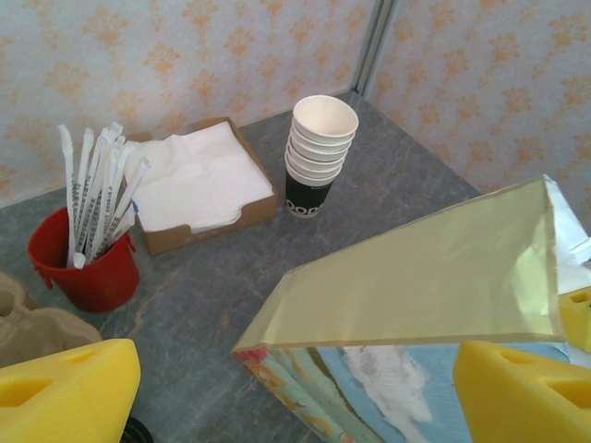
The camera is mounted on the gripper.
1. Estimate the distance from the camera to the brown pulp carrier at (32, 323).
Approx. 36.6 centimeters.
2. Should you shift left or right to be lined up with the brown pulp carrier at (32, 323)?
Left.
